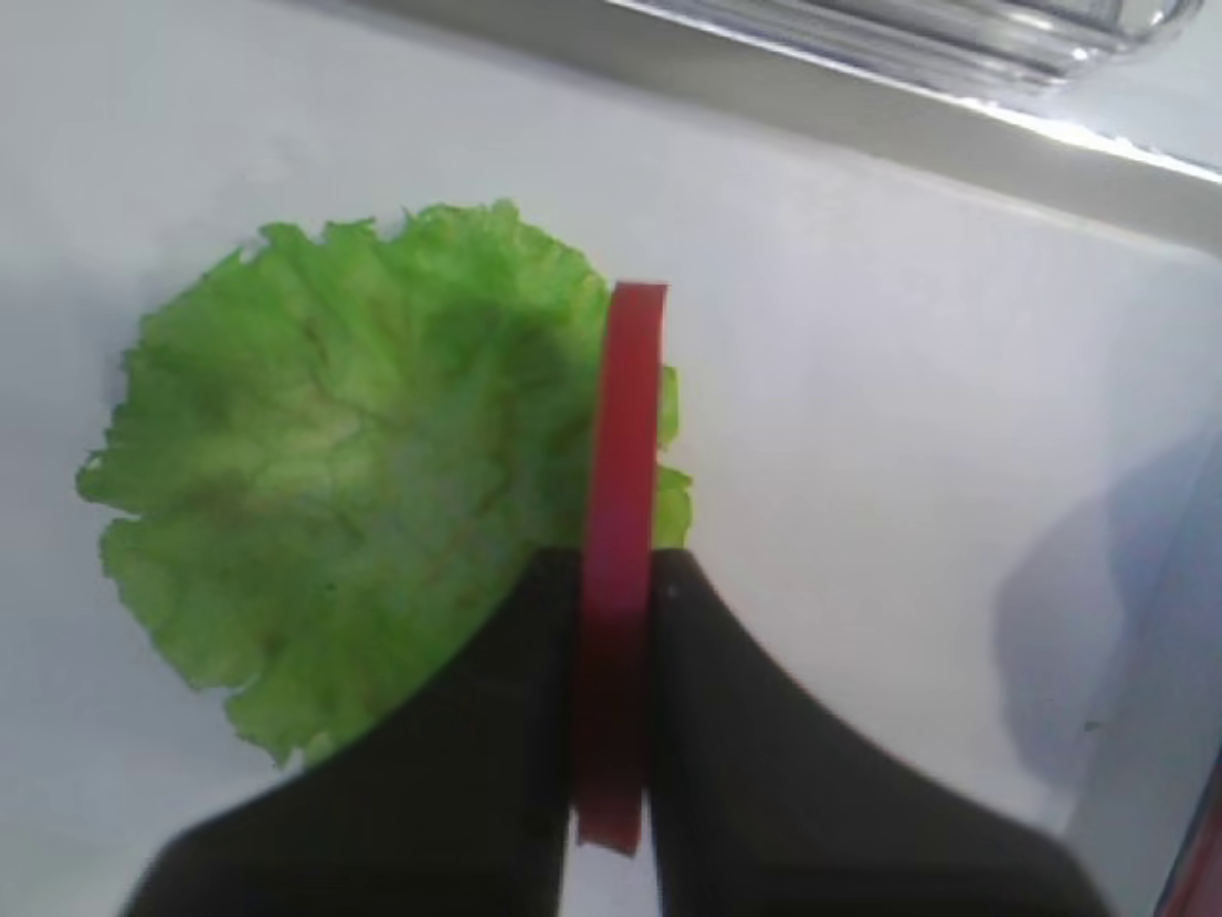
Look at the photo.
Question: Distance of the lettuce at pixel column 346, row 497 from the lens?
Answer: 19.9 centimeters

Question: Can you tell how far the slice at pixel column 629, row 440 is from the camera?
Answer: 10.7 centimeters

Question: how long is the thing, the slice at pixel column 629, row 440
Answer: 7.0 centimeters

